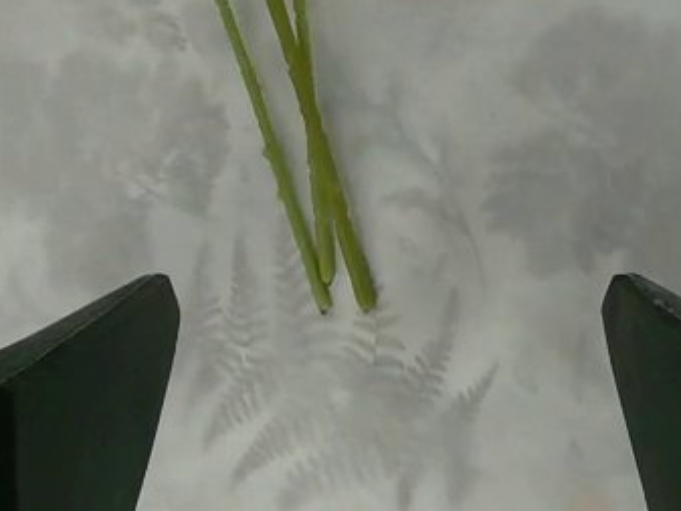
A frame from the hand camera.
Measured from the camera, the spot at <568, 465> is 24.3 cm away.
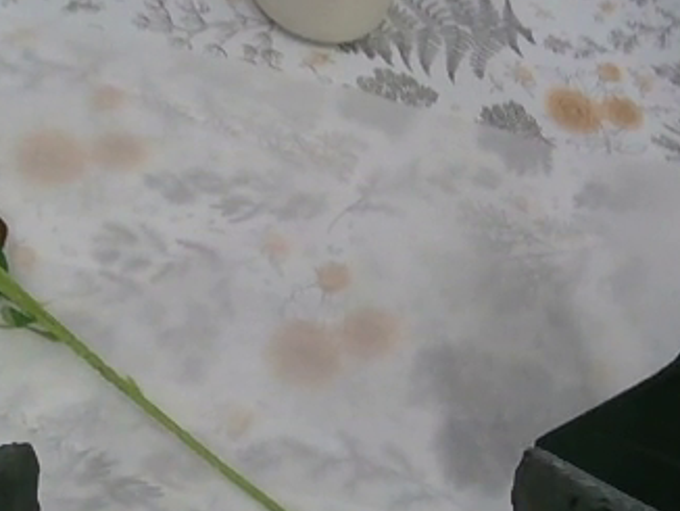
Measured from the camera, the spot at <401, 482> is 41.3 cm away.
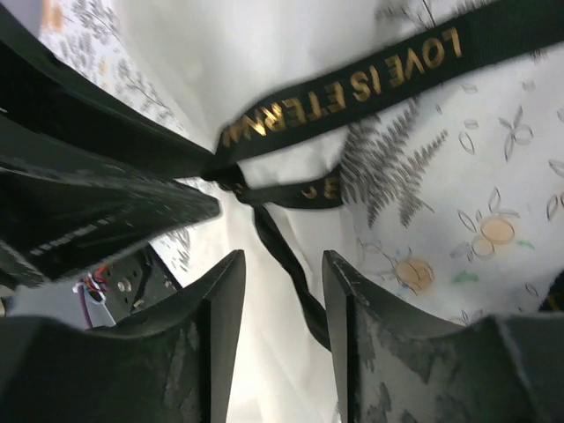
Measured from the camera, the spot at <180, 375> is 6.0 cm away.
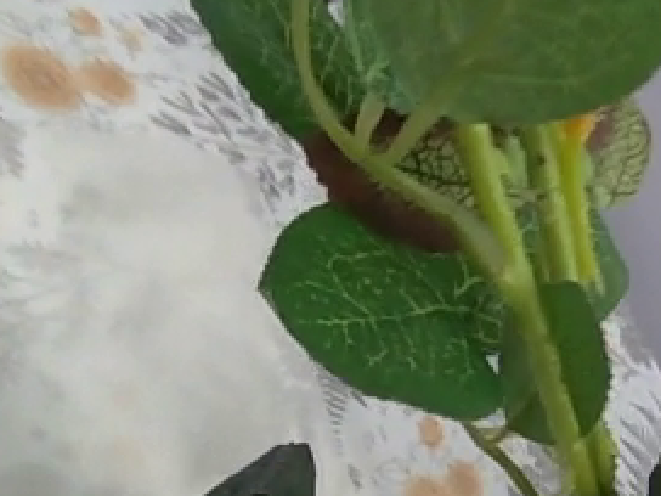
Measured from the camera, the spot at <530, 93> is 7.7 cm away.
